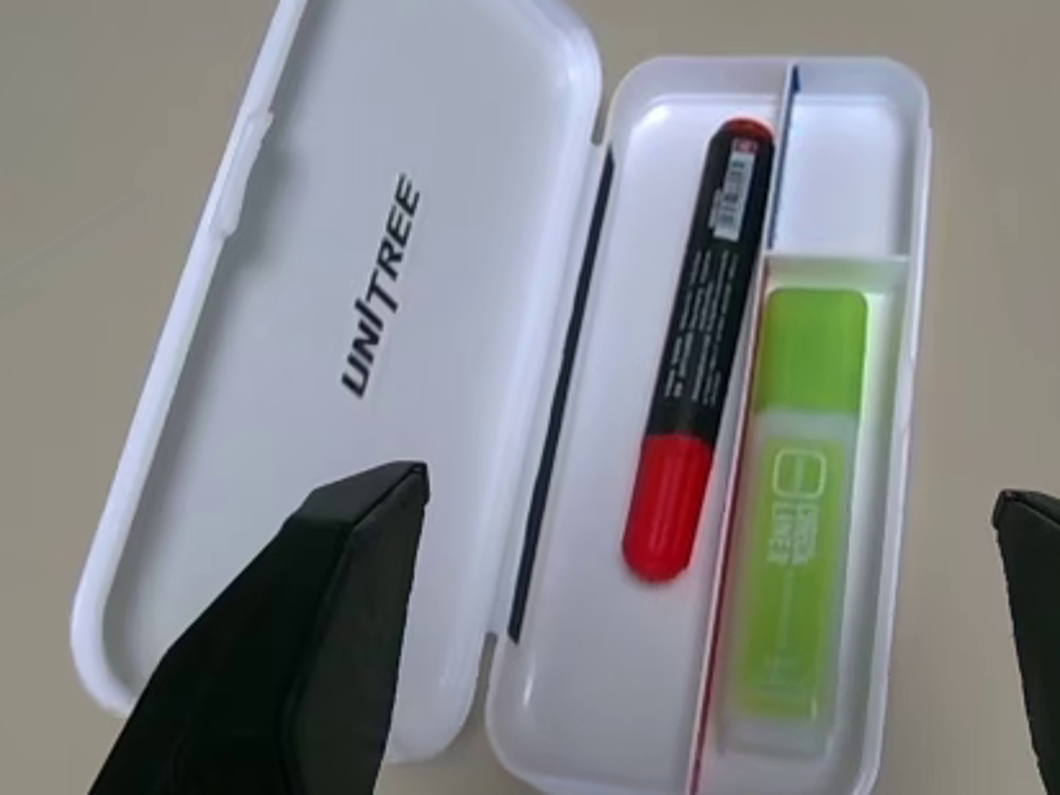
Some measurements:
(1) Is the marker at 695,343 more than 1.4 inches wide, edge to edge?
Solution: No
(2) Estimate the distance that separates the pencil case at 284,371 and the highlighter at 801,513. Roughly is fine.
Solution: Around 5 inches
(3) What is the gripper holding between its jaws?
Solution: The gripper isn't holding anything.
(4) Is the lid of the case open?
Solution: Yes, the lid of the case is open.
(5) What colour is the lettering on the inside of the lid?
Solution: The lettering is black.
